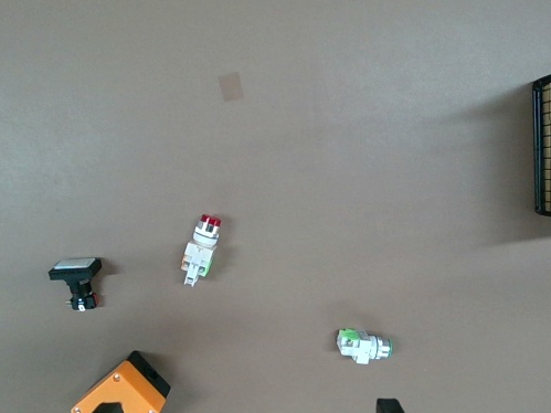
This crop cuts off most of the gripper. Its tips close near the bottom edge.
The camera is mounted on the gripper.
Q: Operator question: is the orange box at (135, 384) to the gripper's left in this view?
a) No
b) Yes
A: b) Yes
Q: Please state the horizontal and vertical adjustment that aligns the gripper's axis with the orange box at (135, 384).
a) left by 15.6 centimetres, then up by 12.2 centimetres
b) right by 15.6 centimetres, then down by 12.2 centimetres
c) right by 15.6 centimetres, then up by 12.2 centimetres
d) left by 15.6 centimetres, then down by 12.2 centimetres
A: d) left by 15.6 centimetres, then down by 12.2 centimetres
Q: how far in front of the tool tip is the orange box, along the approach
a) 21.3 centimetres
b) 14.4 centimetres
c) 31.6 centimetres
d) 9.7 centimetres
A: c) 31.6 centimetres
